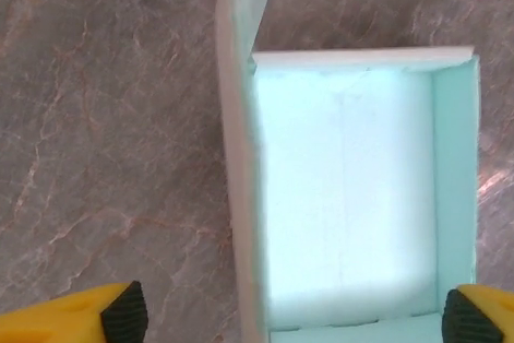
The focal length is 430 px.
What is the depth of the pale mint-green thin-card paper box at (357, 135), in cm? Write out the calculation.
True size ≈ 12.9 cm
Opposite edges: (226, 147), (477, 126)
Apparent size = √((477 − 226)² + (147 − 126)²) = 252 px
Depth = focal length × true size ÷ apparent size = 430 × 12.9 ÷ 252 = 22.0 cm
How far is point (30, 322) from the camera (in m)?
0.072
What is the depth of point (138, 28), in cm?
21.3
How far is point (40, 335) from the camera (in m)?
0.070
